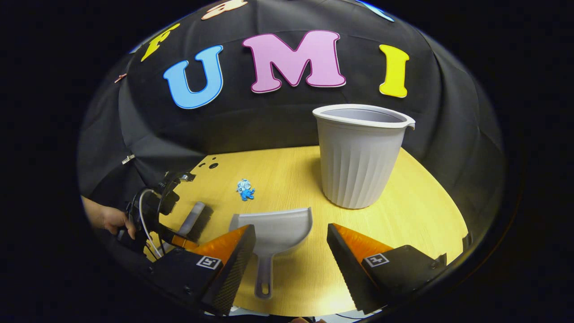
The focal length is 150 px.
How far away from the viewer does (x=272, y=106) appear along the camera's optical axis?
50.7 cm

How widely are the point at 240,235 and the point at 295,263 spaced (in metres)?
0.188

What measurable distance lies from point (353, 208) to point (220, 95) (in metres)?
0.640

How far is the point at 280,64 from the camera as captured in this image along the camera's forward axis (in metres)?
0.382

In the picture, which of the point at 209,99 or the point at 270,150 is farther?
the point at 270,150

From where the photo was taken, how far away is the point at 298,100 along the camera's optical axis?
0.482 m

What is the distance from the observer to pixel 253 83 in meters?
0.437

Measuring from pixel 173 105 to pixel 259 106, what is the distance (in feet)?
1.488

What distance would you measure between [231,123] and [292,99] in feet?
0.931

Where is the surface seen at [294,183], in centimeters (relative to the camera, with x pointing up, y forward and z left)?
(-6.6, 46.0, -2.2)

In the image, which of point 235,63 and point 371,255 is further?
point 235,63

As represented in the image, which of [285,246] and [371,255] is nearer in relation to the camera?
[371,255]

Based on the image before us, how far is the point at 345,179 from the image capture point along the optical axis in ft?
0.904

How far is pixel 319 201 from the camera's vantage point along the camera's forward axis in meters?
0.374

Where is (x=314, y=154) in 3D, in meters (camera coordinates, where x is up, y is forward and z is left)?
(0.050, 0.610, -0.113)

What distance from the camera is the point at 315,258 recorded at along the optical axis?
226 millimetres

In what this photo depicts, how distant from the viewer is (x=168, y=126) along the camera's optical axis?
0.542 metres
